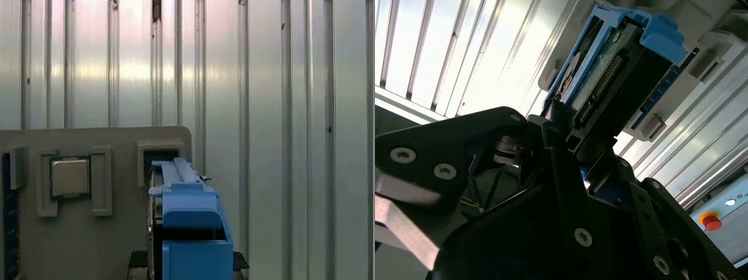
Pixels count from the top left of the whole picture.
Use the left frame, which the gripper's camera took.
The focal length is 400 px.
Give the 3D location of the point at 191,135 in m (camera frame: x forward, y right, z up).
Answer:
(0.366, 0.004, 0.005)

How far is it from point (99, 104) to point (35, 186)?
3.61 inches

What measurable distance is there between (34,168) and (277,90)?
0.230 metres

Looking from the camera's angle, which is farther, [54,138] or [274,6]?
[274,6]

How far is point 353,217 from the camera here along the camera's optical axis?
1.253ft

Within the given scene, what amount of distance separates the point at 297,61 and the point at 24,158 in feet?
0.863

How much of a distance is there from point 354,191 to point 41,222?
286 millimetres

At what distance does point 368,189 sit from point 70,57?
0.994 ft

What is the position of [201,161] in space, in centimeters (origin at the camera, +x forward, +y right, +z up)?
(36.8, 1.4, -1.9)

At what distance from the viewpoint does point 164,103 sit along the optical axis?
1.190 ft

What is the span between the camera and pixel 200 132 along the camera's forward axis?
0.368 m

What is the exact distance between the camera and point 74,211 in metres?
0.350

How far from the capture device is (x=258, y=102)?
37.1 cm

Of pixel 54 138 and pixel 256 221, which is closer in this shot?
pixel 54 138

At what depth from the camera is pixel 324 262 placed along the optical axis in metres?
0.381

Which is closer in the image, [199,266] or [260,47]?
[199,266]

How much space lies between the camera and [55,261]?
35.1cm

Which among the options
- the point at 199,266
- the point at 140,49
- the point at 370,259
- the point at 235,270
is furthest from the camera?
the point at 370,259

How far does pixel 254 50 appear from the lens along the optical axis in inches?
14.55

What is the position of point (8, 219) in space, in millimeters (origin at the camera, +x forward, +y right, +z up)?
(329, -150, -67)

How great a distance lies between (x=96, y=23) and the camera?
356 mm

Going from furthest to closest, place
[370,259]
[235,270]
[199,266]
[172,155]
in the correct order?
[370,259] → [172,155] → [235,270] → [199,266]

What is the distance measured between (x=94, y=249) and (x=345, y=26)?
1.009ft
